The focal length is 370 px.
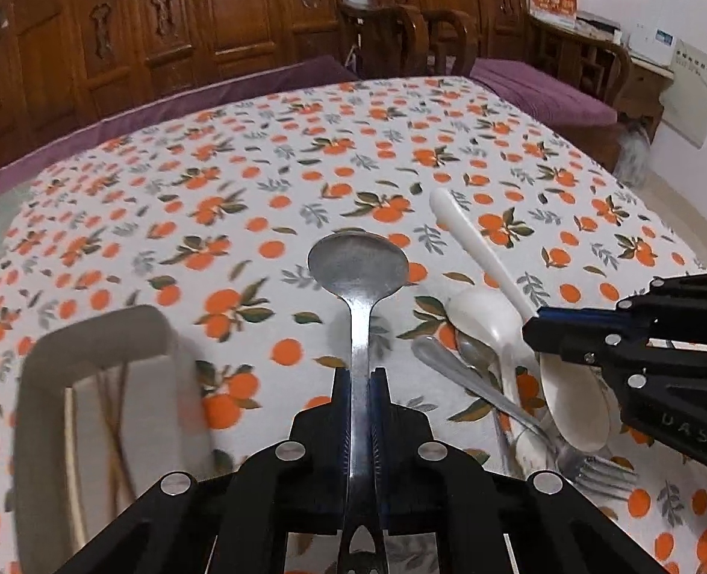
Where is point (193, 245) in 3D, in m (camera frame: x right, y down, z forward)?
(-0.147, -0.038, 0.316)

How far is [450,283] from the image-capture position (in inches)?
11.03

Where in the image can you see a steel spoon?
(359,293)

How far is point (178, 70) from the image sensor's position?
37.32 inches

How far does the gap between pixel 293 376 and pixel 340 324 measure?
5.1 cm

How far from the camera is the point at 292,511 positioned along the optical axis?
0.222 ft

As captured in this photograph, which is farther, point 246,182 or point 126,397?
point 246,182

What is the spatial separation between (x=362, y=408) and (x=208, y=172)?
0.37 metres

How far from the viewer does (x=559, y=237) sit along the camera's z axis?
31.9 centimetres

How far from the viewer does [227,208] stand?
34.8cm

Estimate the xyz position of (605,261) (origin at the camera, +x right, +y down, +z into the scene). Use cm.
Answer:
(24.3, -2.5, 29.8)

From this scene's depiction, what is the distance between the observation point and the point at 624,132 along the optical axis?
1.22m

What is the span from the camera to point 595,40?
864mm

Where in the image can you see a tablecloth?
[253, 215]

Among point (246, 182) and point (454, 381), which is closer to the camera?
point (454, 381)

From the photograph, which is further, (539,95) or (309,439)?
(539,95)

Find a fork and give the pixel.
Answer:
[573, 459]

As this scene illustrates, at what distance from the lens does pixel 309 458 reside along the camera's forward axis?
0.08 meters

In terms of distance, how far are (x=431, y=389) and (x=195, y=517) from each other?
0.18m

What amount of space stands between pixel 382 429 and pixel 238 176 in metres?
0.37

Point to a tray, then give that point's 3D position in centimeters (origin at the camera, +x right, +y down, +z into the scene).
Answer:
(61, 420), at (-21.0, 9.5, 19.1)
